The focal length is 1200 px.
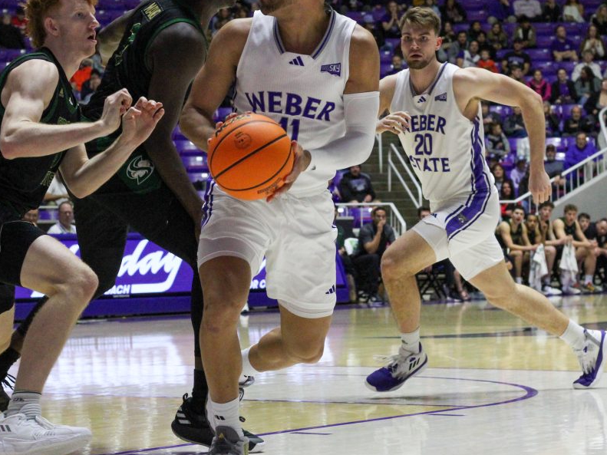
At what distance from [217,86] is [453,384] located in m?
2.86

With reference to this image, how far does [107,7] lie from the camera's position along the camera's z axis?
21.6 metres

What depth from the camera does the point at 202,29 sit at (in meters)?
4.98

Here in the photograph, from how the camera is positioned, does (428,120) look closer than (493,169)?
Yes

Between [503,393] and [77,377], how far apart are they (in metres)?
2.72

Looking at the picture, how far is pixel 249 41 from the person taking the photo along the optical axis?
454 cm

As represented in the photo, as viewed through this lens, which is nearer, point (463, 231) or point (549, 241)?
point (463, 231)

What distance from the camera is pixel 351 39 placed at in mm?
4529

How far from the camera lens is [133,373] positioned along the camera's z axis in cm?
758

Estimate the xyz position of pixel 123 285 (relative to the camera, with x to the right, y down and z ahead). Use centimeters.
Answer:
(-205, 66, 1361)

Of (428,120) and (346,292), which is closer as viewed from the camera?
(428,120)

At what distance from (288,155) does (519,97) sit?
2.89 meters

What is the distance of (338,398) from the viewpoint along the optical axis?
20.2 feet

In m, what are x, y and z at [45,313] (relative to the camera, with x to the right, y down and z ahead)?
(-0.91, 0.30, 4.20)

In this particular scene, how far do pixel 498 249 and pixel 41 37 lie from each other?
3033 millimetres

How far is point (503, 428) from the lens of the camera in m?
4.94

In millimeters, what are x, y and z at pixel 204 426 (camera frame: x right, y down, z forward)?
(-377, 756, 4558)

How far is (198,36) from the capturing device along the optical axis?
477cm

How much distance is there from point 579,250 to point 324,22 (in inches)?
582

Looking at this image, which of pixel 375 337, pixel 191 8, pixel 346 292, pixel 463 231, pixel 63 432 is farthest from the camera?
pixel 346 292

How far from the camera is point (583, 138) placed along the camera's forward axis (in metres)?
20.3

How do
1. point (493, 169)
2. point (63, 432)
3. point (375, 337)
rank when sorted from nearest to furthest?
point (63, 432)
point (375, 337)
point (493, 169)

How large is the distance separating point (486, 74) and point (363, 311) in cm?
814
